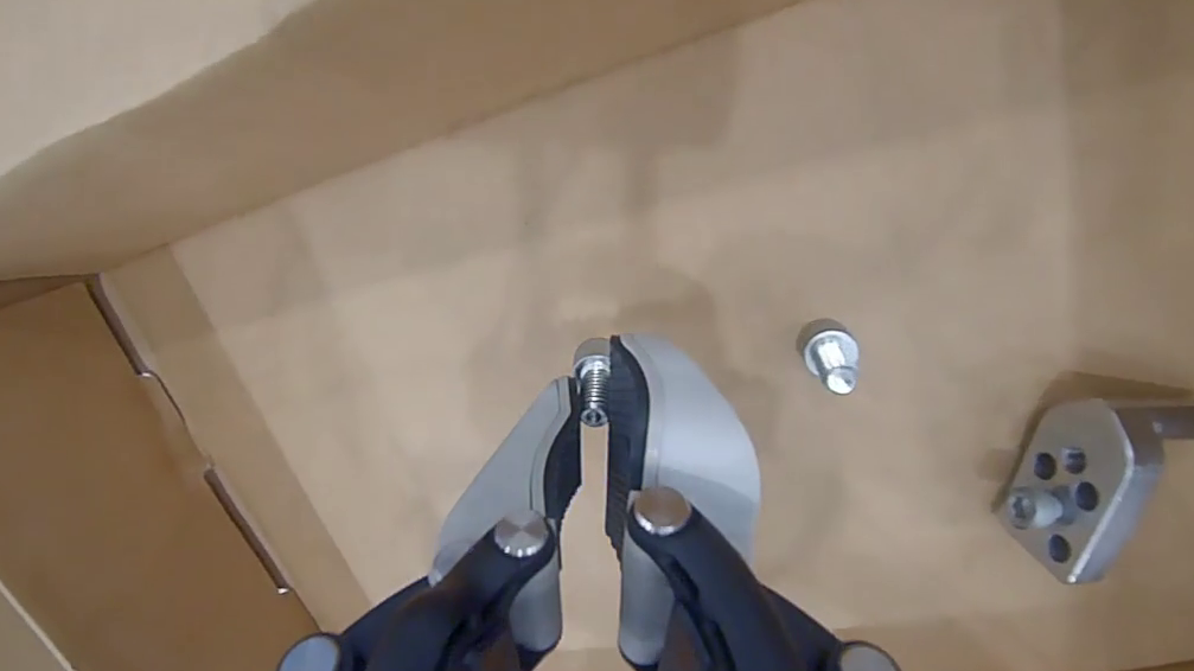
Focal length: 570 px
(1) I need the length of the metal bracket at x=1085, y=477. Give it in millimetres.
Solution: 45 millimetres
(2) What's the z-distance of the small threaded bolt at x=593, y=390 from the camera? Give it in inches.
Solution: 4.9 inches
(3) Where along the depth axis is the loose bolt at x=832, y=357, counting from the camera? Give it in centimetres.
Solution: 13.5 centimetres
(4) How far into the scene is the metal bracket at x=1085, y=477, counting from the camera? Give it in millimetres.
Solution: 125 millimetres
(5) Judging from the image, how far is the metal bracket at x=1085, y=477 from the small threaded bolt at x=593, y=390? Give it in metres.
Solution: 0.113 metres
